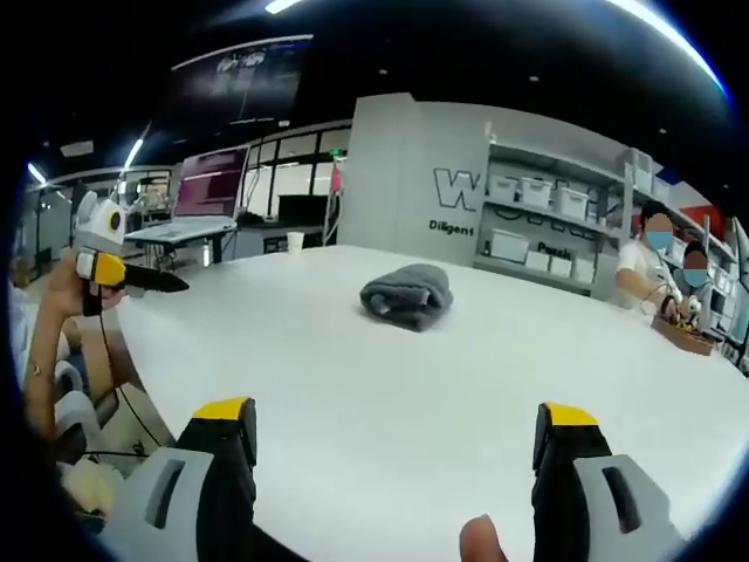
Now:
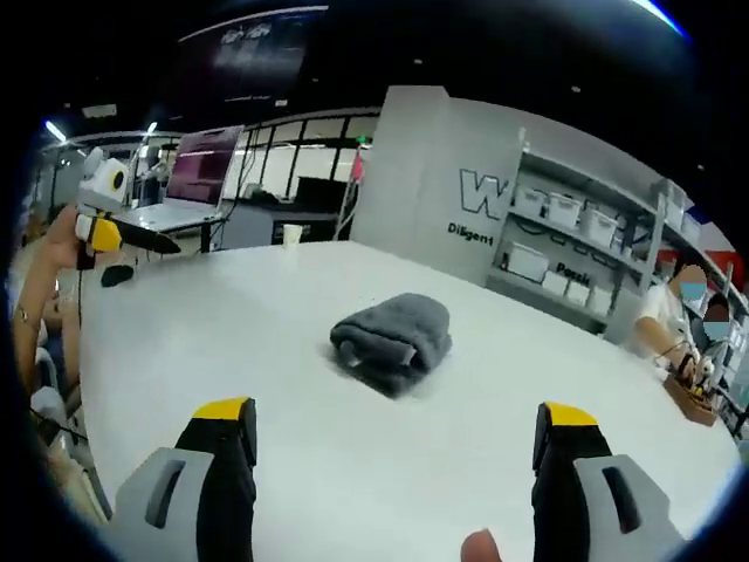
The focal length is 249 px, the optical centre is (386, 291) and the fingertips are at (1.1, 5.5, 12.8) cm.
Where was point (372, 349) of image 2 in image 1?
[397, 298]
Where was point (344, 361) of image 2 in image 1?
[375, 311]
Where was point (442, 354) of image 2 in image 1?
[449, 302]
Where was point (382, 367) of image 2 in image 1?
[405, 309]
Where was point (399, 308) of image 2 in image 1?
[409, 272]
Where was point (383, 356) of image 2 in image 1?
[405, 302]
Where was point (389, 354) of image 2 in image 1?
[410, 299]
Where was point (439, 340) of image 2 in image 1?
[444, 291]
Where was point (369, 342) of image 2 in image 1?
[394, 292]
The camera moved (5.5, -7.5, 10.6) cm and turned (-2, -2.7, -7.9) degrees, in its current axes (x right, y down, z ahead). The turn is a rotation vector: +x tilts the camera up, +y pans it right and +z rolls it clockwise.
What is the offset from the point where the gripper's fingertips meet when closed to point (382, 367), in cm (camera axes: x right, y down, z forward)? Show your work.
Match in image 1: (405, 309)
Lens distortion: small
With the camera's turn undone = (405, 309) rotated by (2, 2.7, 7.9) degrees = (415, 304)
Disparity in y = 304 − 367 = -63 px
Pixels from centre = 304 − 291 = 13 px
Depth = (focal length × move down − pixels from centre × move ahead) / disparity = (249 × (-7.5) − 13 × 10.6) / (-63) = (-1867.5 − 137.8) / (-63) = -2005.3 / (-63) = 31.8 cm
Right of the camera ≈ -0.6 cm
Down from the camera ≈ 10.0 cm
Offset = (right, down, depth) − fingertips = (-0.6, 10.0, 31.8) − (1.1, 5.5, 12.8) = (-1.7, 4.5, 19.0) cm
Would closing now pinch that exact spot? no
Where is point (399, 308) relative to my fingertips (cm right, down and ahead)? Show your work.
Match in image 1: (409, 272)
Lens distortion: small
With the camera's turn undone = (409, 272) rotated by (2, 2.7, 7.9) degrees = (424, 267)
Disparity in y = 267 − 308 = -41 px
Pixels from centre = 267 − 291 = -24 px
Depth = (focal length × move down − pixels from centre × move ahead) / disparity = (249 × (-7.5) − (-24) × 10.6) / (-41) = (-1867.5 − (-254.4)) / (-41) = -1613.1 / (-41) = 39.3 cm
Right of the camera = (x − centre x) × depth / focal length = (399 − 386) × 39.3 / 249 = 2.1 cm
Down from the camera = (y − centre y) × depth / focal length = (308 − 291) × 39.3 / 249 = 2.7 cm
Offset = (right, down, depth) − fingertips = (2.1, 2.7, 39.3) − (1.1, 5.5, 12.8) = (1.0, -2.8, 26.5) cm
Would closing now pinch that exact spot? no
